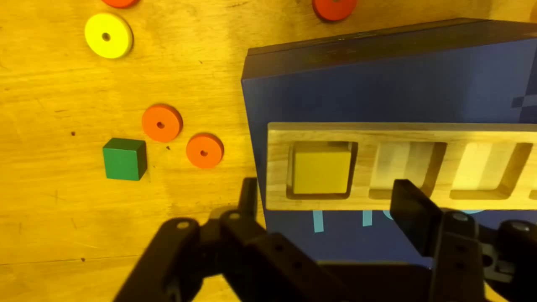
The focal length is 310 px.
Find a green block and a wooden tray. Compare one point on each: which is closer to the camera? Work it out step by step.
Green block: at (122, 161), depth ≈ 29.3 cm
Wooden tray: at (364, 168), depth ≈ 17.9 cm
Depths: 17.9 < 29.3
Answer: wooden tray
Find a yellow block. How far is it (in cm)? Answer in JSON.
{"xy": [321, 172], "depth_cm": 18.0}
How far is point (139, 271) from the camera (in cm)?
8.9
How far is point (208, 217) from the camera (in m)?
0.354
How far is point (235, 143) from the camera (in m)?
0.314
